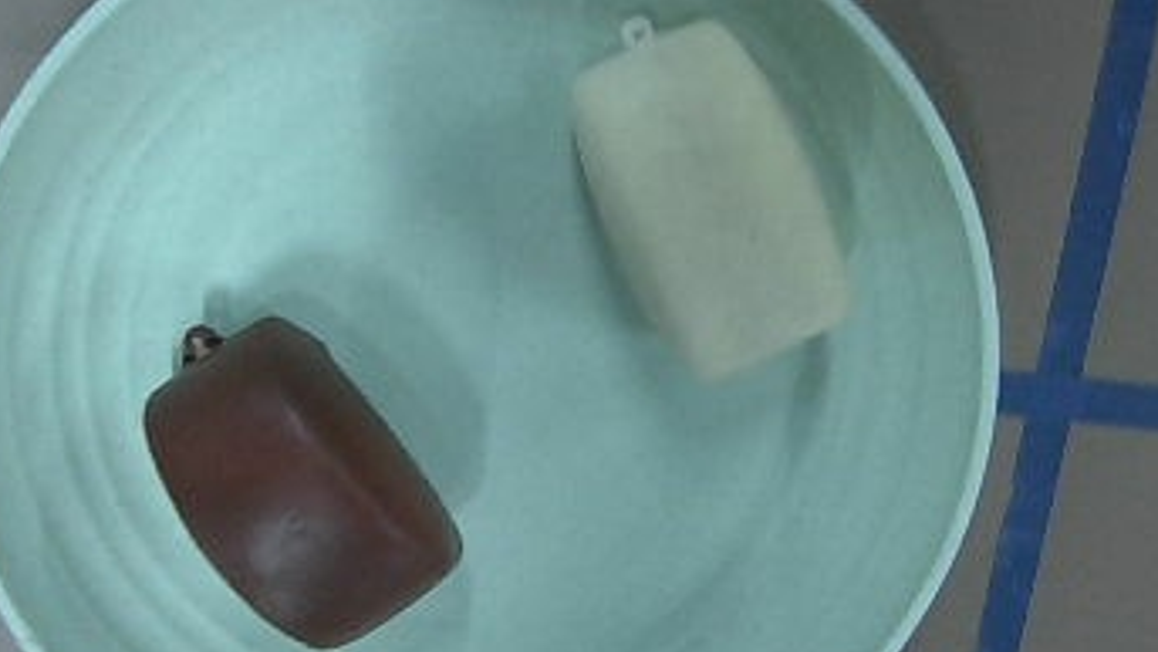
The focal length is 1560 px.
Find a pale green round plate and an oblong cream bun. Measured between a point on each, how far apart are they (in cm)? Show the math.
Pale green round plate: pixel (427, 76), depth: about 30.4 cm
Oblong cream bun: pixel (710, 197), depth: about 28.1 cm
Difference across the image: about 5.8 cm
Depth difference = 30.4 - 28.1 = 2.3 cm
Distance = sqrt(difference across the image^2 + depth difference^2) = sqrt(5.8^2 + 2.3^2) = 6.2 cm
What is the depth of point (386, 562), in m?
0.286
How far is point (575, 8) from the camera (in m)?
0.302
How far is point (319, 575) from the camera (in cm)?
28.4
